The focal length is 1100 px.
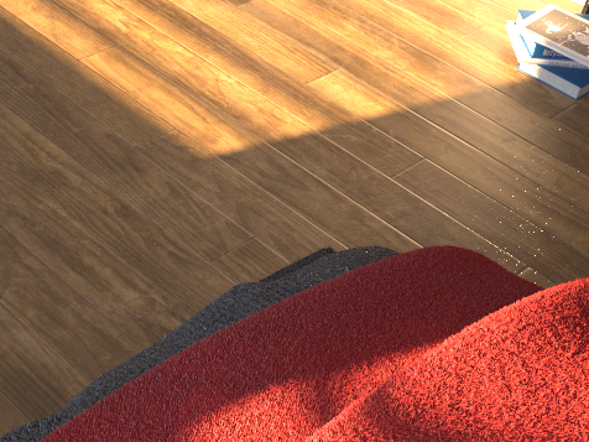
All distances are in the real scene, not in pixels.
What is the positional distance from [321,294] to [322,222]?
907 millimetres

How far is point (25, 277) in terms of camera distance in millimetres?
1795

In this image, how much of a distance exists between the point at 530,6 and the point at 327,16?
0.54 metres

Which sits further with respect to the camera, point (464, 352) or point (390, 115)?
point (390, 115)

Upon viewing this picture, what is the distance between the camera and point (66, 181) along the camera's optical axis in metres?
2.01

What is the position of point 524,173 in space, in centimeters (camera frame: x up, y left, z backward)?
(9, -46, -224)

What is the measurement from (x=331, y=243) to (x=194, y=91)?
528 mm

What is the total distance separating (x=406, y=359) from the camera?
1.04 m

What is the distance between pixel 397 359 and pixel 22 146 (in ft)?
4.05

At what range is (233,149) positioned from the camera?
85.2 inches

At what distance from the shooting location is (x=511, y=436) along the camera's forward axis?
0.86 metres

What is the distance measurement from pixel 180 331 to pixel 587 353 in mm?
488

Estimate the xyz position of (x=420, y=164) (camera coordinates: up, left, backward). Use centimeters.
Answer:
(11, -25, -222)

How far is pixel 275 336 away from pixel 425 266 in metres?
0.26

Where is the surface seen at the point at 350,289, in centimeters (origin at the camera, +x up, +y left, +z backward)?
(-7, -6, -114)

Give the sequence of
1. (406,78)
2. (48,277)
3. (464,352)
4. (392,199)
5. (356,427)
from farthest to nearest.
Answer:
(406,78) > (392,199) > (48,277) > (464,352) > (356,427)

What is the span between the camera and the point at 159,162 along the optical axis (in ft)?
6.87

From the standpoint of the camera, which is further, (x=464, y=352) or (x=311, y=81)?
(x=311, y=81)

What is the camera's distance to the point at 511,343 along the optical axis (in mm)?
941

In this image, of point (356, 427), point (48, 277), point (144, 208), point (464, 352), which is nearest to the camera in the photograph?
point (356, 427)

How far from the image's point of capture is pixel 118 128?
2.16 meters

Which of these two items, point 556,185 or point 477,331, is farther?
point 556,185

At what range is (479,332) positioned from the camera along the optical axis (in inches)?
37.5
